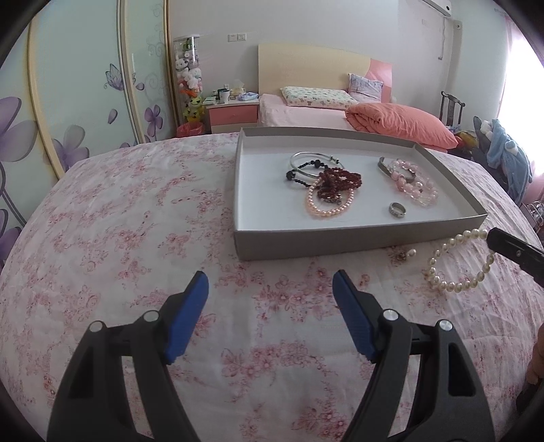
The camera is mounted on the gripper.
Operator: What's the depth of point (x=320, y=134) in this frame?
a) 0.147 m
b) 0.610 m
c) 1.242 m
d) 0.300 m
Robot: d)
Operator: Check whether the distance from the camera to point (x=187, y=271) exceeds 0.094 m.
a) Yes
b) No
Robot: a)
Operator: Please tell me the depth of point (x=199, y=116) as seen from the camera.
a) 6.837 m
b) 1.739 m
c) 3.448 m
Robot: b)
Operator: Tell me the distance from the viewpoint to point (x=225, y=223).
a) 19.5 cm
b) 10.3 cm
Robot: a)
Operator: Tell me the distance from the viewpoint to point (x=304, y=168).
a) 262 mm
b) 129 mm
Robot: a)
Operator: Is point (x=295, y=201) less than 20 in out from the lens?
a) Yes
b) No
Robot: a)
